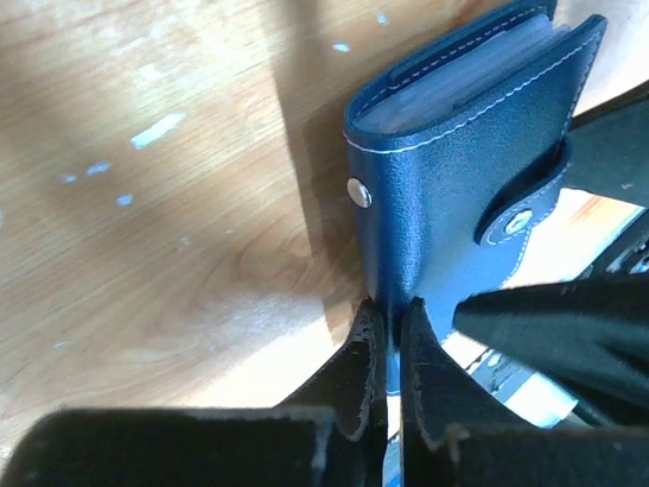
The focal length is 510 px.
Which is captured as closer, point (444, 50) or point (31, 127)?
point (31, 127)

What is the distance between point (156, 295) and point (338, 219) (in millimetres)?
46

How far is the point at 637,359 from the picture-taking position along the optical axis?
0.101m

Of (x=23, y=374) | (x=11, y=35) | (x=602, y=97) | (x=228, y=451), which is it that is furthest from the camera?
(x=602, y=97)

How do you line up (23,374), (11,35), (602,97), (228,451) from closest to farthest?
(228,451)
(11,35)
(23,374)
(602,97)

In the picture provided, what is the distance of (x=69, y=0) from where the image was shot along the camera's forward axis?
0.071 m

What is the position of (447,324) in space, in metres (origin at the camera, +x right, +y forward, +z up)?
(0.040, 0.161, -0.026)

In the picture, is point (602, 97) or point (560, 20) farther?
point (602, 97)

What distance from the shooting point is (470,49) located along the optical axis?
0.377ft

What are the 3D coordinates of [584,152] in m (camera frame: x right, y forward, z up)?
(0.081, 0.151, 0.029)

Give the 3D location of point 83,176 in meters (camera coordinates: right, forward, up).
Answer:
(-0.037, 0.085, 0.010)

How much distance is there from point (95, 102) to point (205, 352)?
6.7cm

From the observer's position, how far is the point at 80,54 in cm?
7.5

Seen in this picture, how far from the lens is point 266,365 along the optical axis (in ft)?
0.485

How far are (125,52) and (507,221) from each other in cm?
10.2

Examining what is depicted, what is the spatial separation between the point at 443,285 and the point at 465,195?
0.106ft

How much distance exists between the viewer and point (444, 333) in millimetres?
163

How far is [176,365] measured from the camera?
124mm

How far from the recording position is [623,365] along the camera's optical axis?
10.2cm

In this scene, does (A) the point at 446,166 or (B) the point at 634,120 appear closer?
(A) the point at 446,166

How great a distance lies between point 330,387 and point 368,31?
0.068 m

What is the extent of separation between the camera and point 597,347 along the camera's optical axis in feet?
0.343
